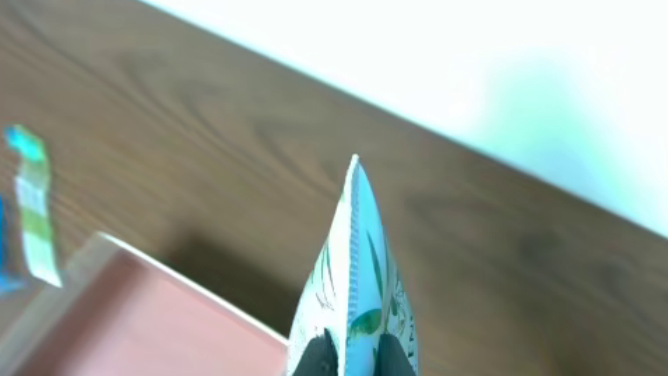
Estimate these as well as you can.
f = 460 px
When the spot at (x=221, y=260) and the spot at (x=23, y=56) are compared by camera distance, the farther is the spot at (x=23, y=56).
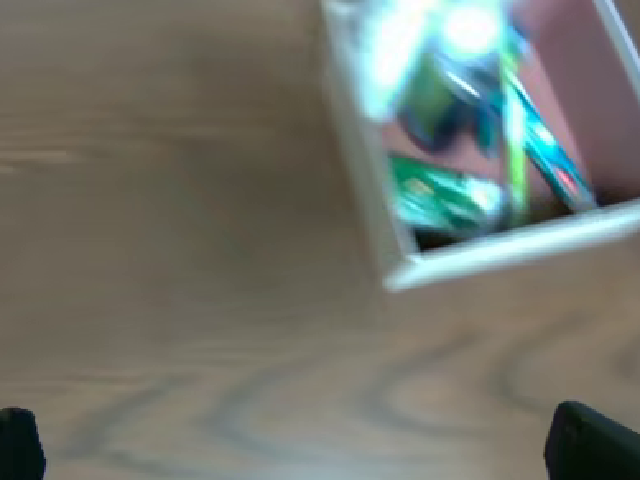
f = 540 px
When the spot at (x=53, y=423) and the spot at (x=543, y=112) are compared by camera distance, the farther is the spot at (x=543, y=112).
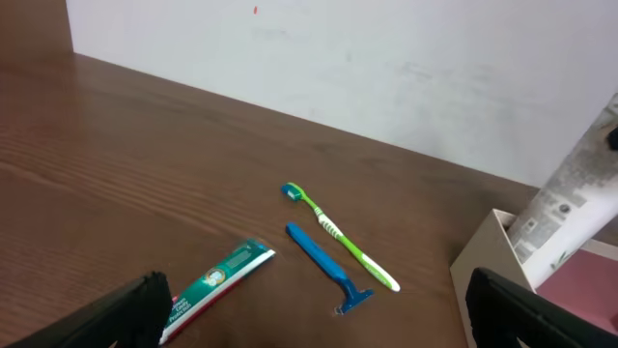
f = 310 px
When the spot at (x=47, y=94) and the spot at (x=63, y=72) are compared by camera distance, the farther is the spot at (x=63, y=72).
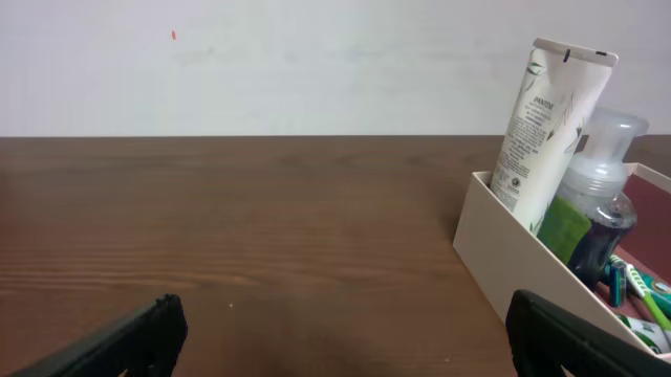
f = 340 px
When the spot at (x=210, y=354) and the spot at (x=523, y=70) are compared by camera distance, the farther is the spot at (x=523, y=70).
